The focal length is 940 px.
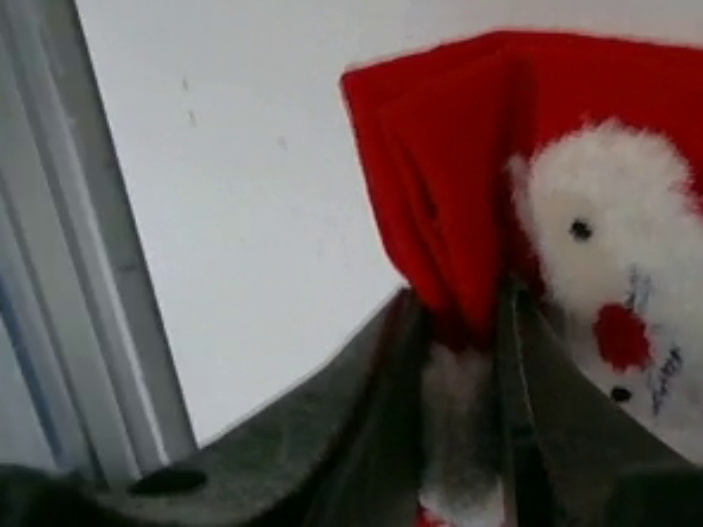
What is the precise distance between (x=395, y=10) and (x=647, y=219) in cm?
5.6

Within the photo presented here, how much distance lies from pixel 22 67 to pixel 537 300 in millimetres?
159

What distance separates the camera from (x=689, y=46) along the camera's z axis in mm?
120

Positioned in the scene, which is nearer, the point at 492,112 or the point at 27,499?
the point at 27,499

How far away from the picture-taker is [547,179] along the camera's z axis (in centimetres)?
13.4

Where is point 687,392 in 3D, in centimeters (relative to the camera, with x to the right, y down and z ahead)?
(5.0, 1.9, 13.5)

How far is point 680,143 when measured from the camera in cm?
12.1

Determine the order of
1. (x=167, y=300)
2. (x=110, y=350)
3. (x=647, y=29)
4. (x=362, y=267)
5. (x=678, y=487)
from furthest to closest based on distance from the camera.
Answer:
(x=110, y=350), (x=167, y=300), (x=362, y=267), (x=647, y=29), (x=678, y=487)

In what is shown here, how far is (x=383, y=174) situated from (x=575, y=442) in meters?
0.061

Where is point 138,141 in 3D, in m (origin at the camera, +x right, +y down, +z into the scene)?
(-0.049, -0.029, 0.225)

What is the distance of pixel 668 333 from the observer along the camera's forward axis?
0.434ft

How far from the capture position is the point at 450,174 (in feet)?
0.434

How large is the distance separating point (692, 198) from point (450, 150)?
3.5cm

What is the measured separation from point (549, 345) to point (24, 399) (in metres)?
0.256

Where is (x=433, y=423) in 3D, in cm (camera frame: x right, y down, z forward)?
(1.2, 2.3, 13.4)

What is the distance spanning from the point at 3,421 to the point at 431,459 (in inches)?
10.50

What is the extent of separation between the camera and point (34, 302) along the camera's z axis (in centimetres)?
30.1

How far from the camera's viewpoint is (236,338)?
0.773 ft

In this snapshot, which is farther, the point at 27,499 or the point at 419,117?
the point at 419,117

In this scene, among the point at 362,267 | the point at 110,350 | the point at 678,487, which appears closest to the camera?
the point at 678,487

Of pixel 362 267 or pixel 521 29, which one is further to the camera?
pixel 362 267

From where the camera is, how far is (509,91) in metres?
0.132

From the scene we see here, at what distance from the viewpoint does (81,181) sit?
0.250 meters
